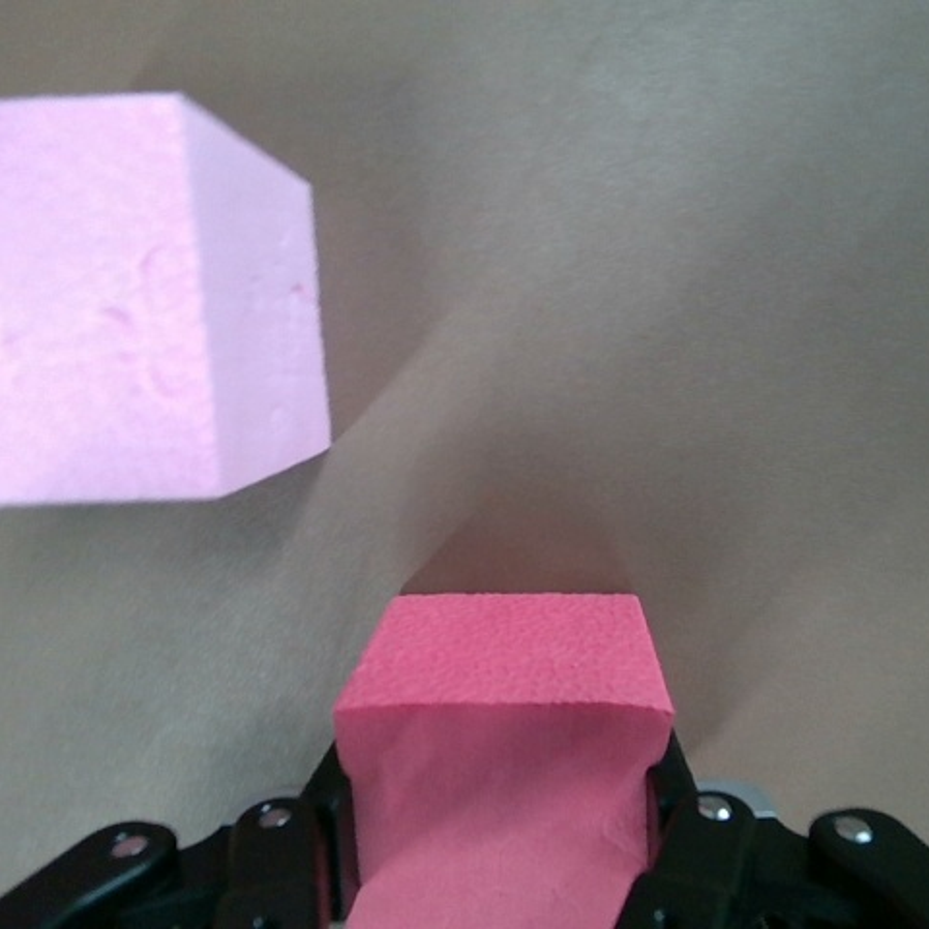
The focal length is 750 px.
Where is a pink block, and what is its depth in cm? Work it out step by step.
Position in the image: (130, 333)
Endpoints: (119, 97), (132, 498)
Apparent size = sqrt((132 - 119)^2 + (498 - 97)^2) = 401 px
True size: about 5.9 cm
Depth = focal length * true size / apparent size = 750 * 5.9 / 401 = 11.0 cm
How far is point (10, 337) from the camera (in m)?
0.113
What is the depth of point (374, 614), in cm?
18.4
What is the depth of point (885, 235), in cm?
17.3
